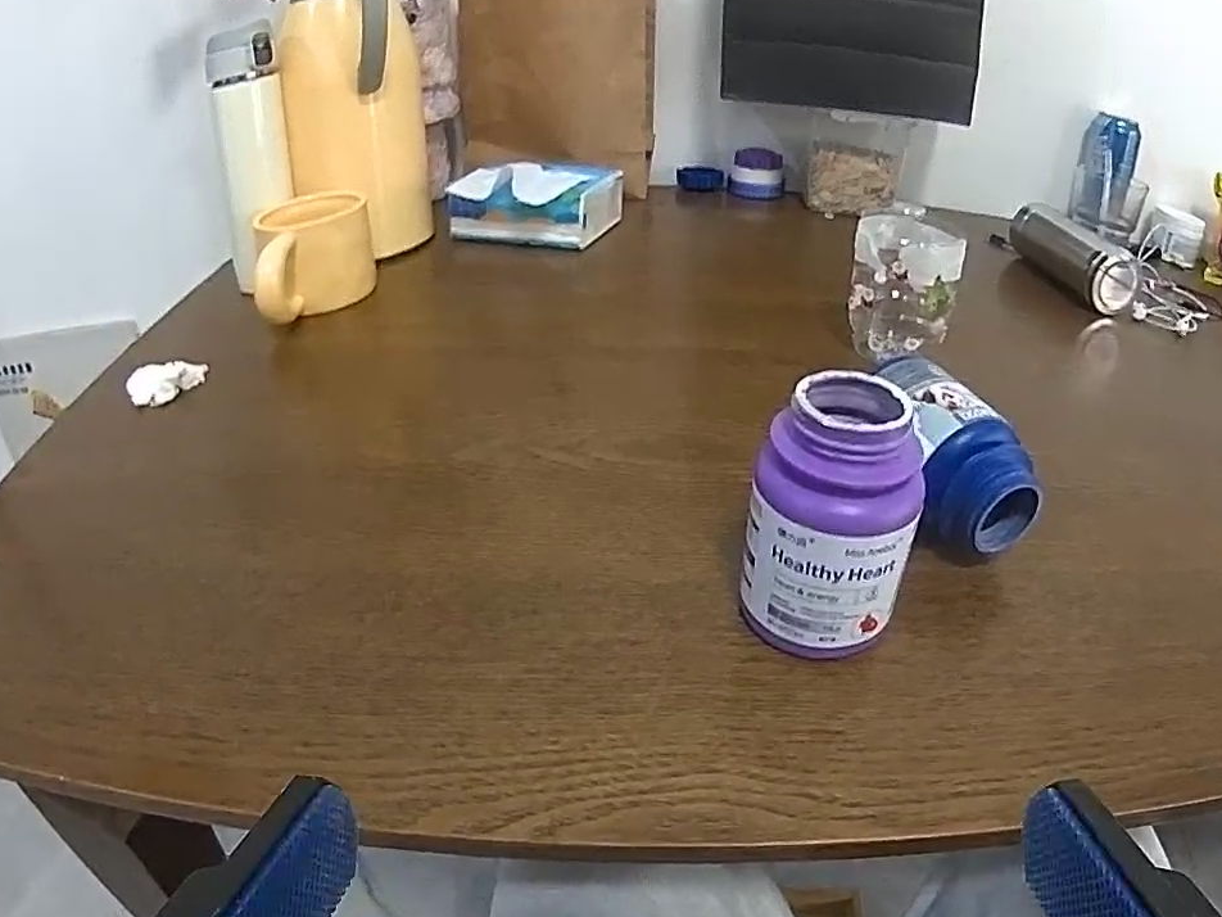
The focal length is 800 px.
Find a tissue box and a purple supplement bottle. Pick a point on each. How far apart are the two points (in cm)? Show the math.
Tissue box: pixel (524, 203), depth ≈ 59.5 cm
Purple supplement bottle: pixel (837, 487), depth ≈ 25.8 cm
Difference across the image ≈ 32.6 cm
Depth difference = 59.5 - 25.8 = 33.7 cm
Straight-line distance = √(difference across the image² + depth difference²) = √(32.6² + 33.7²) = 46.9 cm
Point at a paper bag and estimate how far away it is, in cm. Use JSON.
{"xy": [560, 40], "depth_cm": 68.1}
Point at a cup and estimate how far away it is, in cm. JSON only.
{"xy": [317, 267], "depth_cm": 51.5}
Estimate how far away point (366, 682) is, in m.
0.28
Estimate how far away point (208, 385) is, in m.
0.45
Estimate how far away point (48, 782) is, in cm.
23.1
